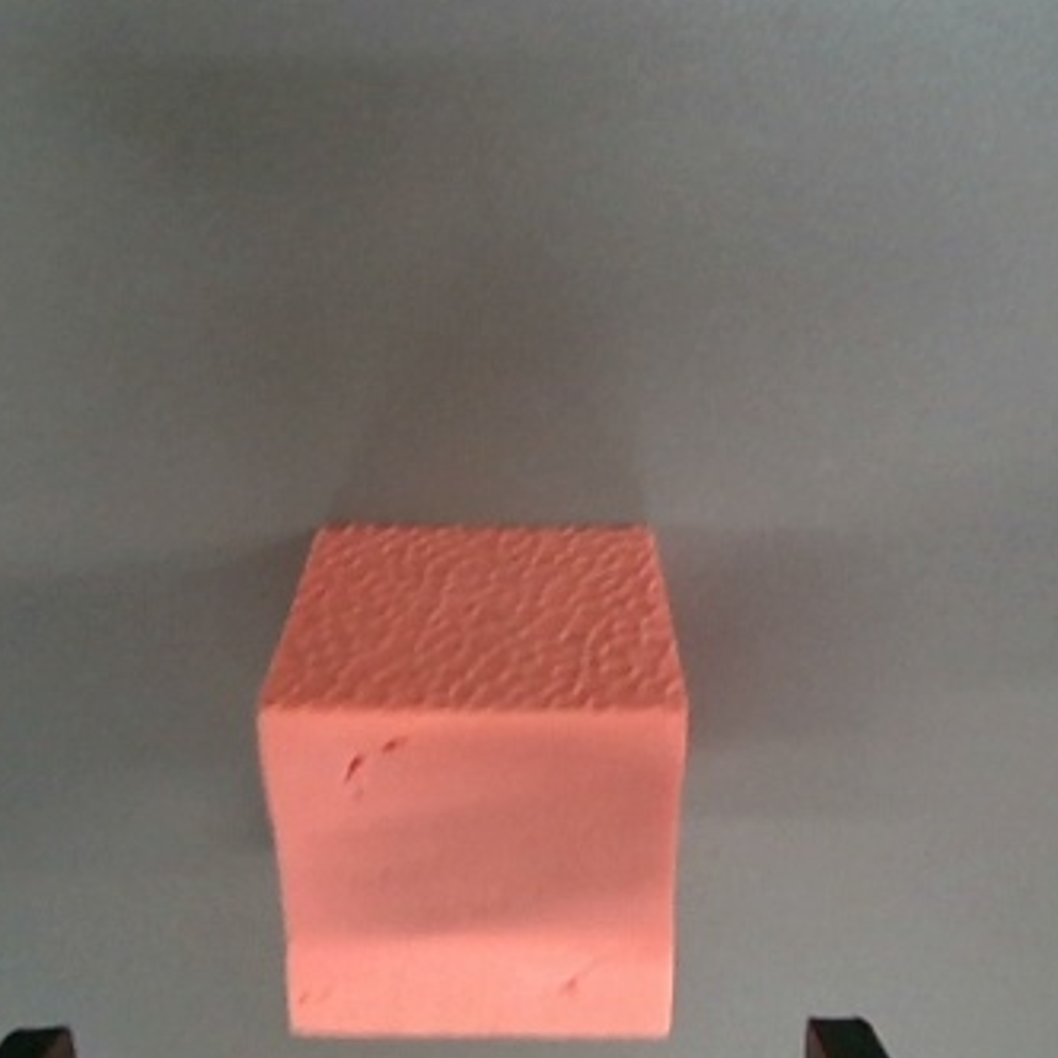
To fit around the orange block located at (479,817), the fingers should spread 6.2 centimeters.
